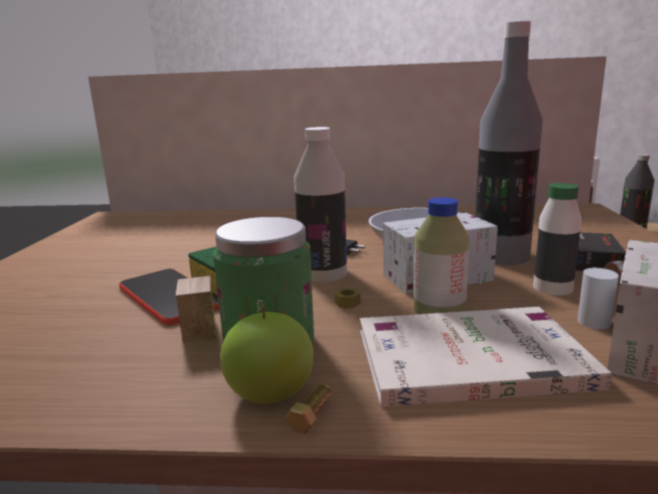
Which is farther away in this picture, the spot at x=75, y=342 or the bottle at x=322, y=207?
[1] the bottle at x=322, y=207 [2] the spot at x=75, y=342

1

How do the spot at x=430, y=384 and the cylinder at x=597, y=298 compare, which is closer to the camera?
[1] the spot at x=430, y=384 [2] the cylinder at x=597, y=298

1

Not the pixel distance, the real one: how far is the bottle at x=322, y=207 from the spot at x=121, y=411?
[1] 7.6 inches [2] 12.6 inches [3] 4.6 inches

2

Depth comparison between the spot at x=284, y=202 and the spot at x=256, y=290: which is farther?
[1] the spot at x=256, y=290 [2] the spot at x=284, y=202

2

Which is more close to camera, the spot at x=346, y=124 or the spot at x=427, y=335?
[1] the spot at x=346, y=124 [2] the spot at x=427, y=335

2

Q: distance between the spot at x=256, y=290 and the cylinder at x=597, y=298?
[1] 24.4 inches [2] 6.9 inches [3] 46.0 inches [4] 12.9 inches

4

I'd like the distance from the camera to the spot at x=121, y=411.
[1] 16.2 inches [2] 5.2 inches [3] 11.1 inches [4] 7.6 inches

1

